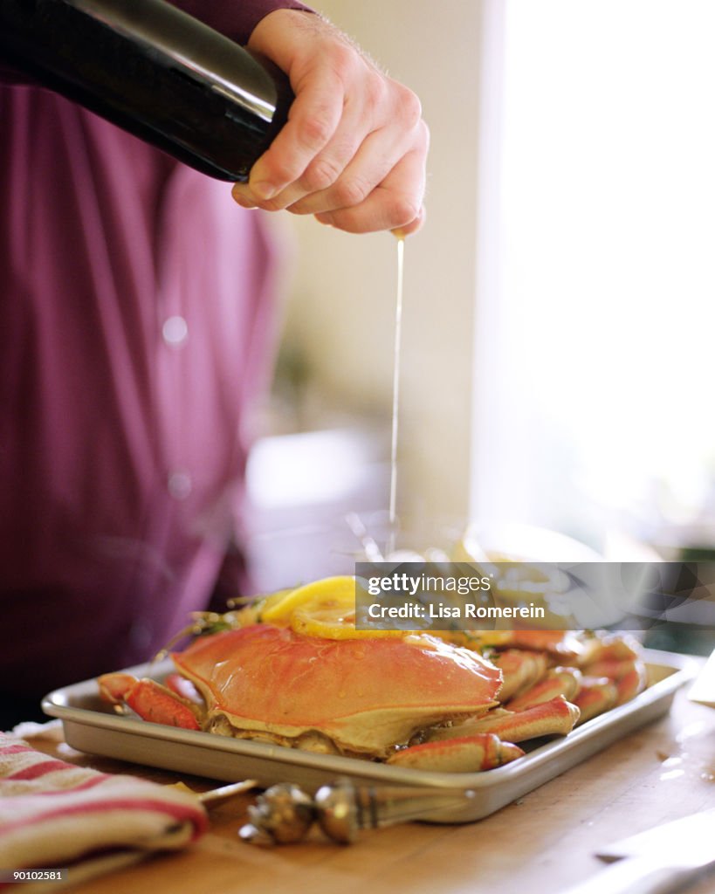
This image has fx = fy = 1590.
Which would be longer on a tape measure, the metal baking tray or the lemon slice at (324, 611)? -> The metal baking tray
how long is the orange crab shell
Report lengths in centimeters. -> Approx. 15.2 cm
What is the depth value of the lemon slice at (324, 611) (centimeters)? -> Approx. 84.4 cm
